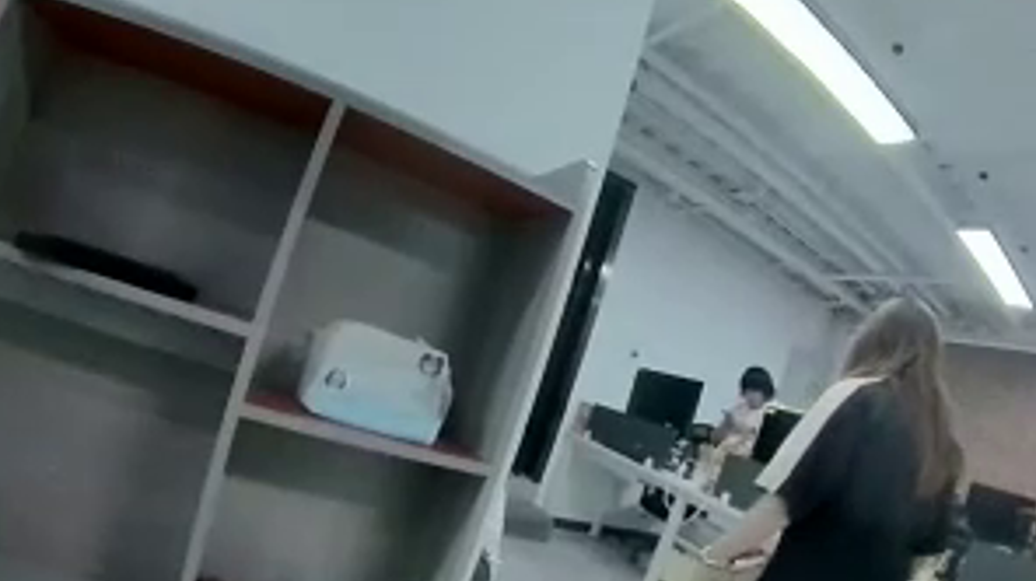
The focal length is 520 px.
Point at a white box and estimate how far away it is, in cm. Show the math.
Pixel: (372, 376)
Opposite edges: (307, 360), (448, 402)
Size in the image = sqrt((448 - 307)**2 + (402 - 360)**2) = 147 px
Real size ~ 14.0 cm
Distance from the camera = focal length * real size / size in the image = 520 * 14.0 / 147 = 49.5 cm
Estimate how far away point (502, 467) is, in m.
0.501
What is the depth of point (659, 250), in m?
3.775
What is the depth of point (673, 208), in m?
3.788
